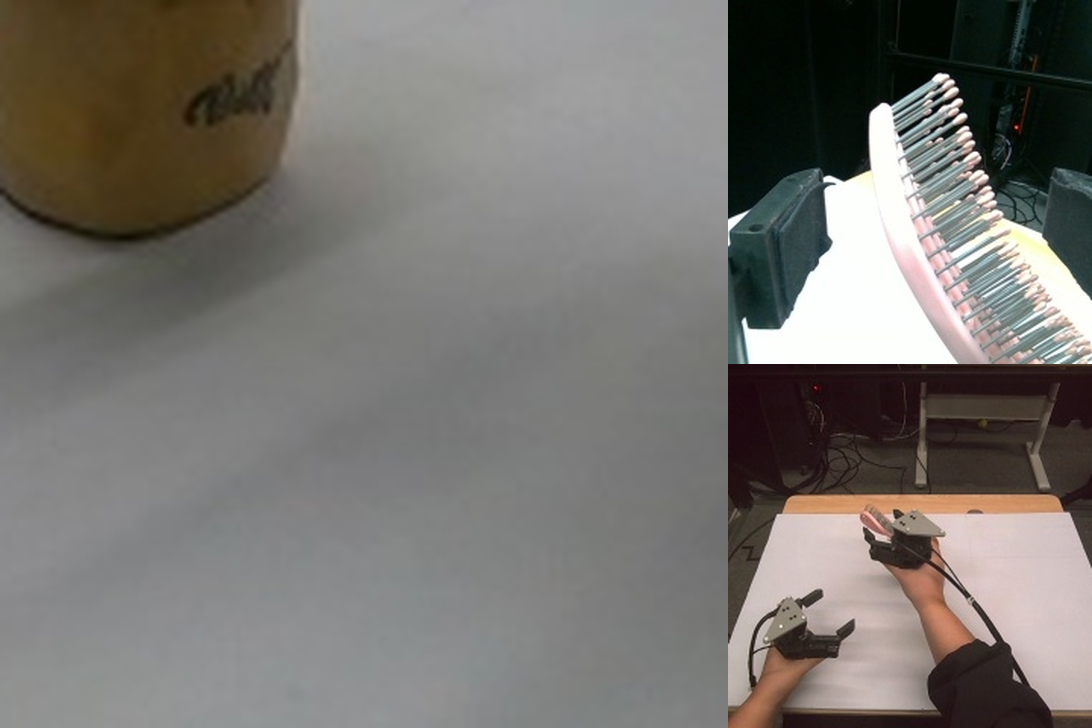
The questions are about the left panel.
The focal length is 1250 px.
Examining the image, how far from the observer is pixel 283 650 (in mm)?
198

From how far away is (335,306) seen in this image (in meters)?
0.286

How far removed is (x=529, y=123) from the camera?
0.385 m

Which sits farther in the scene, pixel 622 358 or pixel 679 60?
pixel 679 60

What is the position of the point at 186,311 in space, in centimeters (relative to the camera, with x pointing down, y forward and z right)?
(-1.1, 27.4, -4.0)

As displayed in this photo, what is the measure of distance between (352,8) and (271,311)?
0.208 metres

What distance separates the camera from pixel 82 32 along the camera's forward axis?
27.0 cm

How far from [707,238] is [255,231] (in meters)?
0.116

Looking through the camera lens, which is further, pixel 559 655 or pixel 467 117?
pixel 467 117

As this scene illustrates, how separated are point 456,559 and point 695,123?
222 millimetres

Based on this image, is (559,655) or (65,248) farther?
(65,248)

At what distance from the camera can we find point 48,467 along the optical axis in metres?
0.225

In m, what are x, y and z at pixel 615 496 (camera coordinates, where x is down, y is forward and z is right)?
(0.024, 0.244, 0.045)

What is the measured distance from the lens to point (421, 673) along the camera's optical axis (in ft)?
0.653

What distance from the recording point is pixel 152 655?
19.3cm

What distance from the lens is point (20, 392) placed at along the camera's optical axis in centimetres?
24.2

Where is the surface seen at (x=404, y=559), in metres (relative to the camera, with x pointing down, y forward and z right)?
(0.034, 0.220, 0.006)

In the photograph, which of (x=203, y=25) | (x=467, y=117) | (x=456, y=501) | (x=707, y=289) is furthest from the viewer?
(x=467, y=117)

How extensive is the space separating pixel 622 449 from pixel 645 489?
0.012 m

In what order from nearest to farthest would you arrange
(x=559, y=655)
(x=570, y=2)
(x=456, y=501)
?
(x=559, y=655) → (x=456, y=501) → (x=570, y=2)

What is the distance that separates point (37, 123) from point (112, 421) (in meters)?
0.085

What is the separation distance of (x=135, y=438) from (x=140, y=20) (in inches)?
3.79

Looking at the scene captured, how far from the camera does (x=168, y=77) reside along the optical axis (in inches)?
10.92
